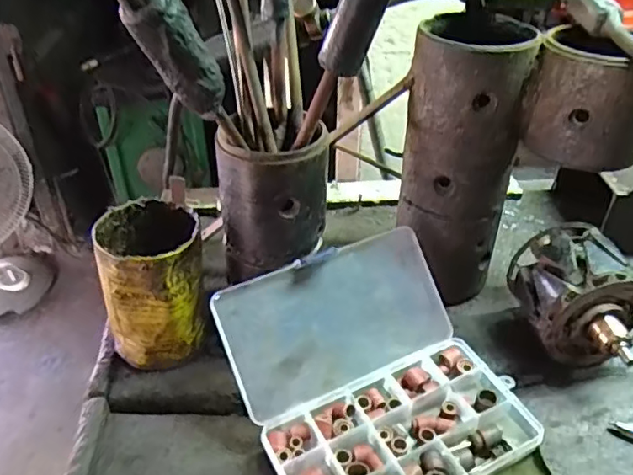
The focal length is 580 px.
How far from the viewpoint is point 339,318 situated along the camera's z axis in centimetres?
44.3

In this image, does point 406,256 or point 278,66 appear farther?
point 406,256

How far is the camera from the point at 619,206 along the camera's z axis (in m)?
0.543

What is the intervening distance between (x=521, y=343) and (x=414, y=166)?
0.175 meters

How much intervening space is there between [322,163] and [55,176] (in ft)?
5.674

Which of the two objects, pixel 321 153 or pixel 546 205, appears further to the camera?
pixel 546 205

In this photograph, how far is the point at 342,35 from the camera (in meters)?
0.349

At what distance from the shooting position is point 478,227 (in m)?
0.480

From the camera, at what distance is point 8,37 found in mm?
1596

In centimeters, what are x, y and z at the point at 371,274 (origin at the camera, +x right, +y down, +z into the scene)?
(4.3, 2.9, 45.4)

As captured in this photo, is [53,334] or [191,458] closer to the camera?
[191,458]

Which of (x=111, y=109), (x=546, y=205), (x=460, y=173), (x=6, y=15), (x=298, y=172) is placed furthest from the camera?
(x=111, y=109)

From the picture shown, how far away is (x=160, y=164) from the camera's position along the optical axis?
1.967 m

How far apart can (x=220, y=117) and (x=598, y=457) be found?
0.350m

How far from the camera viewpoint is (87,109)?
1.822 meters

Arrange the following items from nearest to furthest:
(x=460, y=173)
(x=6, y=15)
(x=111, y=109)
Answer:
(x=460, y=173), (x=6, y=15), (x=111, y=109)

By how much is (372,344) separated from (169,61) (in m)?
0.255

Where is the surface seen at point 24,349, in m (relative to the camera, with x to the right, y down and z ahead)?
(-0.858, 0.330, 1.697)

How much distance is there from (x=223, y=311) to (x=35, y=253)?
75.66 inches

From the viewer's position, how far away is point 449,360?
0.446m

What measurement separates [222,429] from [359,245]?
172mm

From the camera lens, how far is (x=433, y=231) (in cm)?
47.9

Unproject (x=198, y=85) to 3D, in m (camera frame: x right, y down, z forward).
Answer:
(-0.068, -0.087, 0.330)
